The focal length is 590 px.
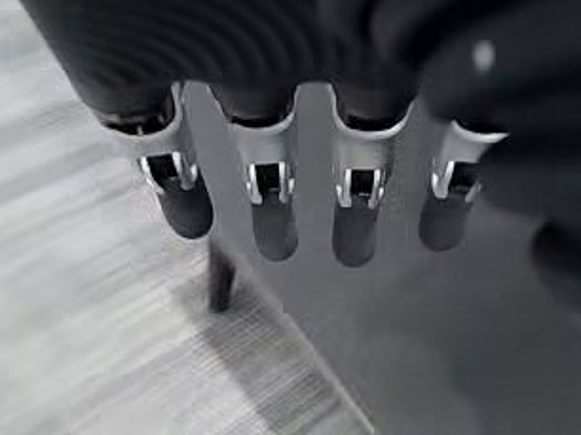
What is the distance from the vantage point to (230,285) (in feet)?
2.595

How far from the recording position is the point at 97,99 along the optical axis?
0.102m

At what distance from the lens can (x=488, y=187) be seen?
0.268 feet

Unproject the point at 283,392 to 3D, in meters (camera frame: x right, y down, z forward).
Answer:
(-0.009, 0.226, 0.745)

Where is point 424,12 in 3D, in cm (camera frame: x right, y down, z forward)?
(1.4, -2.1, 6.7)

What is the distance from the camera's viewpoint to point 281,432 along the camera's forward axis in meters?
0.713

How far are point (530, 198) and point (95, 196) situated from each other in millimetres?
931

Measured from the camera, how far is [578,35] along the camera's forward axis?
2.31 inches

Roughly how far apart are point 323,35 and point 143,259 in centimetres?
82.9

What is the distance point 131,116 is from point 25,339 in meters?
0.761

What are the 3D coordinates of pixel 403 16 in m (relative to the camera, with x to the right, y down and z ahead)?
(0.012, -0.021, 0.068)

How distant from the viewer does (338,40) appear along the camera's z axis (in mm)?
77

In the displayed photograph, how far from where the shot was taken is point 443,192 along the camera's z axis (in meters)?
0.148

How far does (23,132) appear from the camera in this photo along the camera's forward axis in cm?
103.4

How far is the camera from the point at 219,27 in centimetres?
8.0
